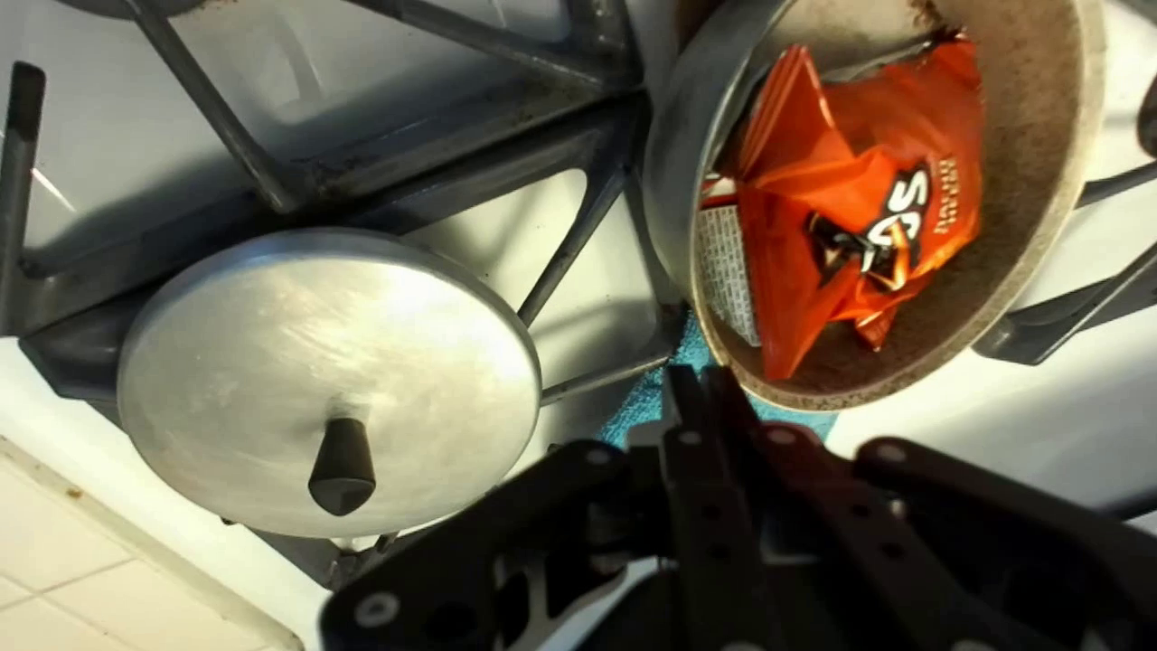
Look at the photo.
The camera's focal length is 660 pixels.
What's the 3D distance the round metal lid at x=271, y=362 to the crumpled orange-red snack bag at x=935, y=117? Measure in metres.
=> 0.234
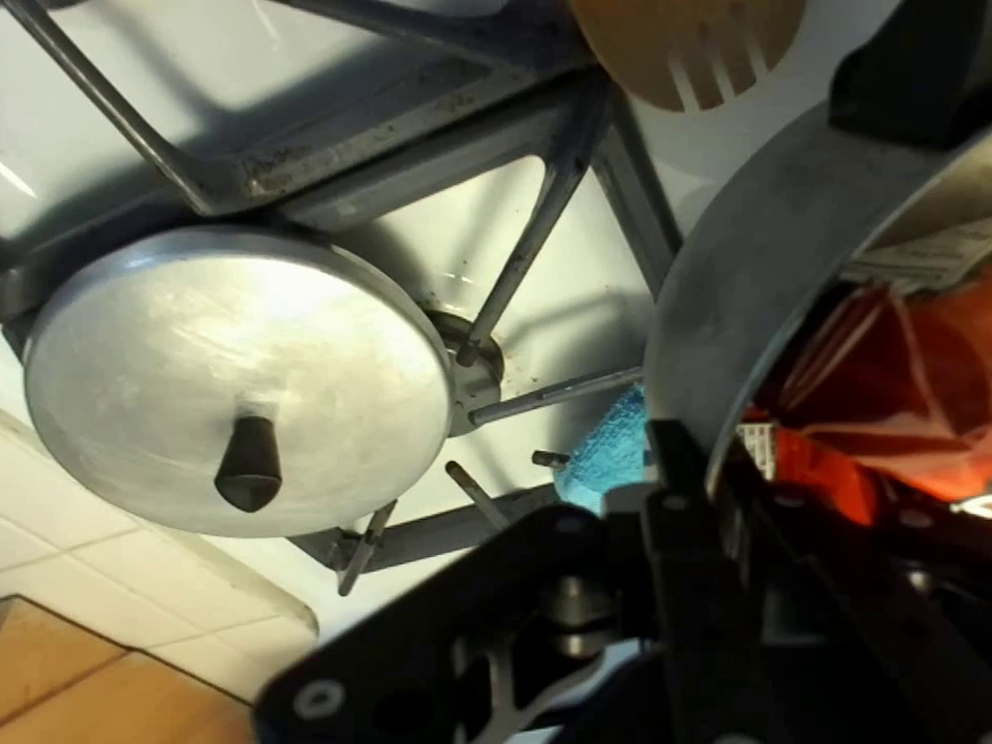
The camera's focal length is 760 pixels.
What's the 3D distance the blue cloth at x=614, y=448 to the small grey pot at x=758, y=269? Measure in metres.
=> 0.175
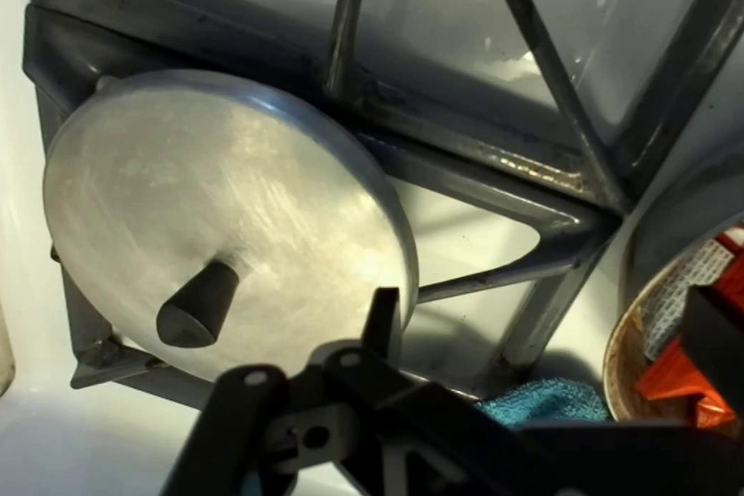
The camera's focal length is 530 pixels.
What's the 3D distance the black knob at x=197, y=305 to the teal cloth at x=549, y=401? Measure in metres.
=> 0.167
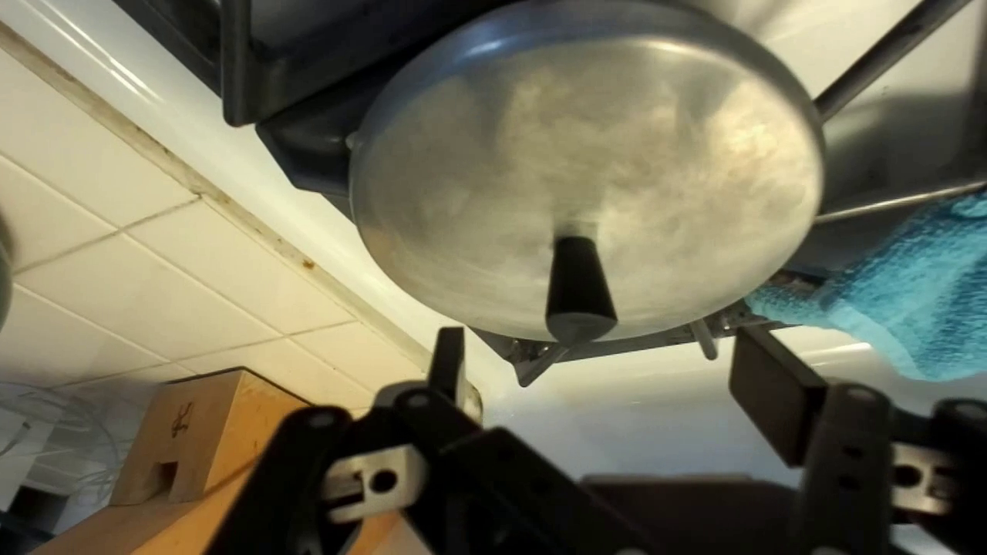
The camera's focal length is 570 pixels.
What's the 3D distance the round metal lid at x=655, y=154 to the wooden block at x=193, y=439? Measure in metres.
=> 0.356
